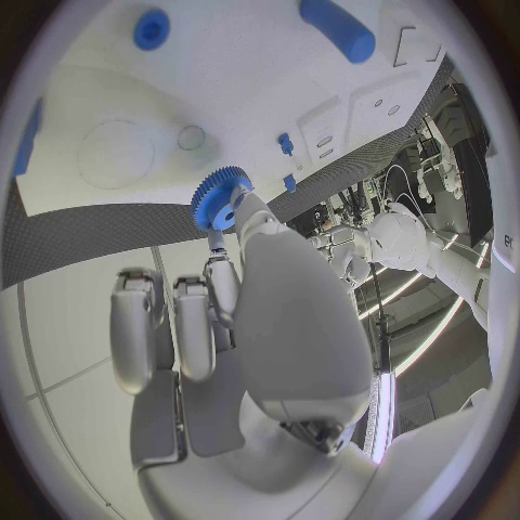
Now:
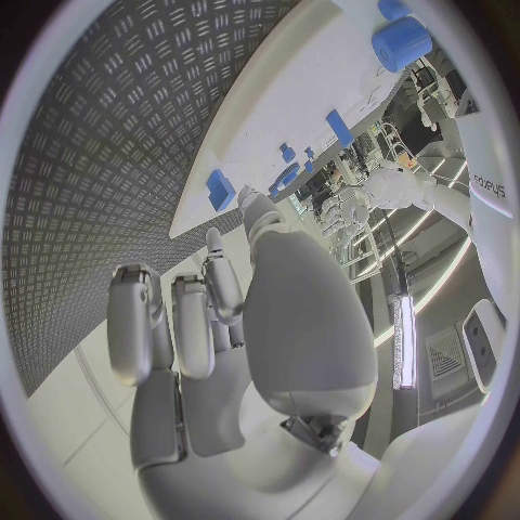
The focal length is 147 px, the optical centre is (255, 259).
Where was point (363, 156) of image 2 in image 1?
[360, 207]
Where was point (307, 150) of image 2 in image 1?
[285, 135]
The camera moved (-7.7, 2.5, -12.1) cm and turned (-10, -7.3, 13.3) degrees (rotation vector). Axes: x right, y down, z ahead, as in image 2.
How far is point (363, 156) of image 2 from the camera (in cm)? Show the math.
In image 1: (360, 207)
Lens distortion: too large to triangulate
Depth by eye: about 63.4 cm
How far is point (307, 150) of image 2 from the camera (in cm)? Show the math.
In image 1: (285, 135)
Lens distortion: too large to triangulate
Depth by eye: about 23.6 cm
